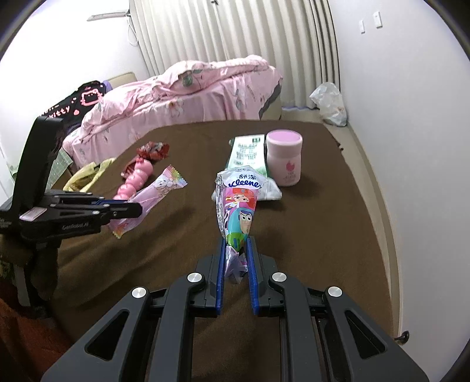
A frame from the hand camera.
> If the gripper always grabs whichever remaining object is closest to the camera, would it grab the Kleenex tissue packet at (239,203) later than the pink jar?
No
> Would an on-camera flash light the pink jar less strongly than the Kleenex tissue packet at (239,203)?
Yes
